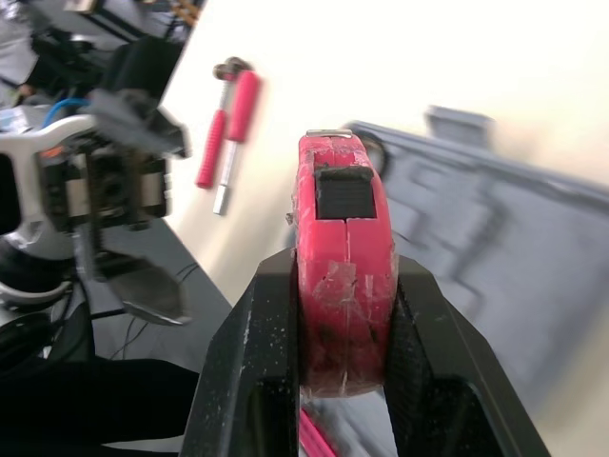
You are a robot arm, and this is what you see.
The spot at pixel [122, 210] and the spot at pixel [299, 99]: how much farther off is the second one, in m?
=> 0.158 meters
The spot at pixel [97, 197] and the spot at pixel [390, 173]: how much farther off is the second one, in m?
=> 0.056 meters
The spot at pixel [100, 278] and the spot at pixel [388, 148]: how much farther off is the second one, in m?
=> 0.062 meters
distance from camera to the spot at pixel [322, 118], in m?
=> 0.337 meters
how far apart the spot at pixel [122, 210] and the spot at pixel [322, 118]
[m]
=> 0.196 meters
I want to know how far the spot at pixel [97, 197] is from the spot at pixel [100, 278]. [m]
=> 0.044 meters
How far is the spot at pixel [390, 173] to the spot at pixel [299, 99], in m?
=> 0.161 meters
